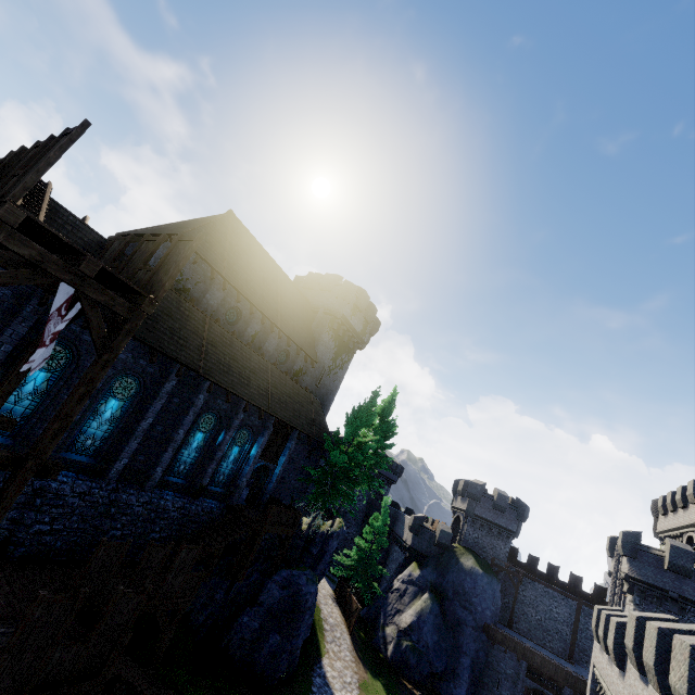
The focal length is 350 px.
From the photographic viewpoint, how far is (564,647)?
33.0 metres

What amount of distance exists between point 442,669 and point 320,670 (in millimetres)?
11668

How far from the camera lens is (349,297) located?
106 feet

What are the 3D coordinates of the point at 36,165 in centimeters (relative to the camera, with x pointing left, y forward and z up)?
(635, 709, 371)

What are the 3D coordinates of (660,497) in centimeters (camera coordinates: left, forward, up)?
(-3308, 3669, -1588)

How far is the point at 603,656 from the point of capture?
1972 cm

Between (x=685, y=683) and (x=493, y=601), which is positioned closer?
(x=685, y=683)

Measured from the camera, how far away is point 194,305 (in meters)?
19.0

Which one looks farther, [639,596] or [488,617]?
[488,617]

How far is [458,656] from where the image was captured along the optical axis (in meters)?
29.4

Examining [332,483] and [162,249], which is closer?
[162,249]

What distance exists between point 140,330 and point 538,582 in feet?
142

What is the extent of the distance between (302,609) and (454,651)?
695 inches

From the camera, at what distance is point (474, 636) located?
30.4 m

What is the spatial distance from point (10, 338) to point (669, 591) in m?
41.0

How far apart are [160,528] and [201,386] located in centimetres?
718

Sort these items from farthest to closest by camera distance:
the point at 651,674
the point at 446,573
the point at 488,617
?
the point at 446,573 → the point at 488,617 → the point at 651,674

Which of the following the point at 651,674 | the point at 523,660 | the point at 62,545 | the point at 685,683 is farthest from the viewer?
the point at 523,660

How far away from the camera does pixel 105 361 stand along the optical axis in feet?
26.8

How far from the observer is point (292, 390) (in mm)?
26297

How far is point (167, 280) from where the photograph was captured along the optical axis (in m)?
8.90

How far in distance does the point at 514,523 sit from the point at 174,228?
42.3 m

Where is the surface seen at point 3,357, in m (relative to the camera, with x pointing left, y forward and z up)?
(11.50, 11.62, -0.35)
